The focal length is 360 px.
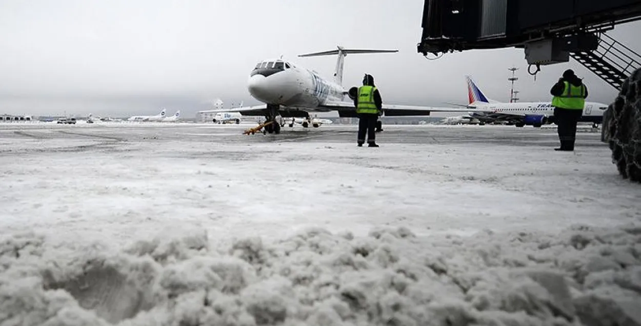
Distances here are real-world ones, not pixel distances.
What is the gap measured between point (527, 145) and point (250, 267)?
896cm

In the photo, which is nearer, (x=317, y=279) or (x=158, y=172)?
(x=317, y=279)

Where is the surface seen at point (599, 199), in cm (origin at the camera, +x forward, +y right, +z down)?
(249, 191, 25)

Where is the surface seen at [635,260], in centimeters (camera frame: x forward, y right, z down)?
(129, 112, 35)

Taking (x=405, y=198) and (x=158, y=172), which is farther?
(x=158, y=172)

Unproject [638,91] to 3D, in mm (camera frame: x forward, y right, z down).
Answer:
(3129, 2729, -616)

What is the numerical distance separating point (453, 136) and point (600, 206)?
41.0ft

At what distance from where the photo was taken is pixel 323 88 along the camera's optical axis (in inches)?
700

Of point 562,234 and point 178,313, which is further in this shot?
point 562,234

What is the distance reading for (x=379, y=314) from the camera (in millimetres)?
1053

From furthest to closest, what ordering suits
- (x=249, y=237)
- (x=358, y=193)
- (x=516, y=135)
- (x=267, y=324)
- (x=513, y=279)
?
(x=516, y=135)
(x=358, y=193)
(x=249, y=237)
(x=513, y=279)
(x=267, y=324)

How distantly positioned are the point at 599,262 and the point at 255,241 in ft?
4.08

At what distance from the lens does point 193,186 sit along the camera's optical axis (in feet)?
9.86

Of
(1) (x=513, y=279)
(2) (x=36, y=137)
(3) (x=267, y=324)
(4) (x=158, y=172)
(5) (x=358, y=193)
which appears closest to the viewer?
(3) (x=267, y=324)

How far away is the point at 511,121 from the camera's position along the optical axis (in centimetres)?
4941

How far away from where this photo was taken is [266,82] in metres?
12.6

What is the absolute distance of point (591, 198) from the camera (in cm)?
255

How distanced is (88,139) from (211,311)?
11.6 m

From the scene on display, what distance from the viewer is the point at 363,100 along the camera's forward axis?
8.09 metres

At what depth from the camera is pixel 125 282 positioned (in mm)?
1233

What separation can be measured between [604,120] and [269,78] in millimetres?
10402

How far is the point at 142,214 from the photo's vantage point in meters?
2.04

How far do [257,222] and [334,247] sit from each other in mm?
595
